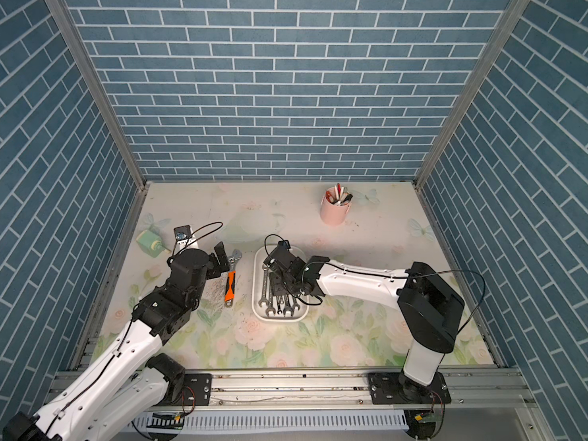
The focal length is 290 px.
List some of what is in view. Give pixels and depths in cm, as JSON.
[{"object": "pink pen cup", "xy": [333, 213], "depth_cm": 103.6}]
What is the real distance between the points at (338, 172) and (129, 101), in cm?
83.2
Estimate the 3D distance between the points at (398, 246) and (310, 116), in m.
0.557
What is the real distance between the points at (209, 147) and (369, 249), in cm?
70.7
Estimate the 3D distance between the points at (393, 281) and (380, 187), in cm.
80.0
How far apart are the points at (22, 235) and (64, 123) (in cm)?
32.8
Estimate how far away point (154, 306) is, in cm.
53.7
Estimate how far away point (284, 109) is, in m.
1.014
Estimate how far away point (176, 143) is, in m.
1.116
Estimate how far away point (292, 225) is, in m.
1.092
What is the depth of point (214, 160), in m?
1.194
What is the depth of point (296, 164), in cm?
120.1
